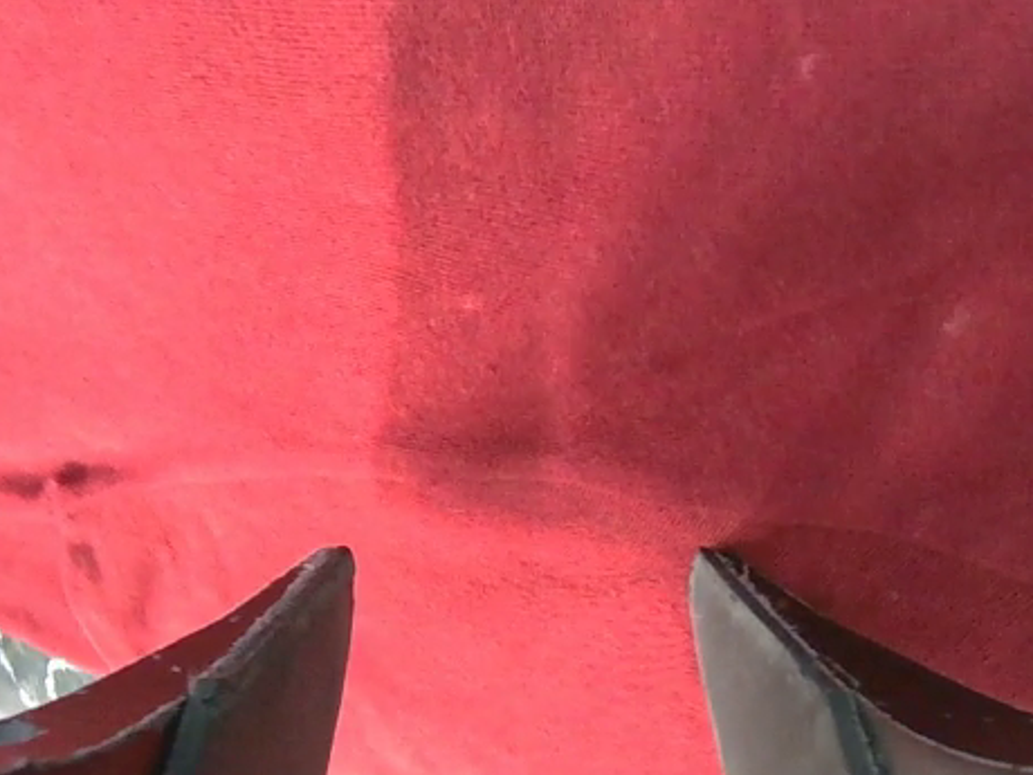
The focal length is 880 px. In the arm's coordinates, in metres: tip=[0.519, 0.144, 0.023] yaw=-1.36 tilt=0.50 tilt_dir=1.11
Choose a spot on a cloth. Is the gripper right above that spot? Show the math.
Cloth: at (531, 250)
Spot straight below the gripper: (533, 546)
Gap right in the image: about -0.001 m
Gap up in the image: about 0.051 m
Image right, in the arm's axes = (cos(yaw), sin(yaw)) = (cos(-1.36), sin(-1.36)) = (0.209, -0.978)
Image up, in the arm's axes = (-sin(yaw), cos(yaw)) = (0.978, 0.209)
Move = gap right * image right + gap up * image up = -0.001 * (0.209, -0.978) + 0.051 * (0.978, 0.209) = (0.050, 0.012) m
Goal = tip + move = (0.519, 0.144) + (0.050, 0.012) = (0.569, 0.156) m
Distance to move = sqrt(0.050^2 + 0.012^2) = 0.051 m
Lined up (within 0.02 m)? 0.051 >= 0.02, so no
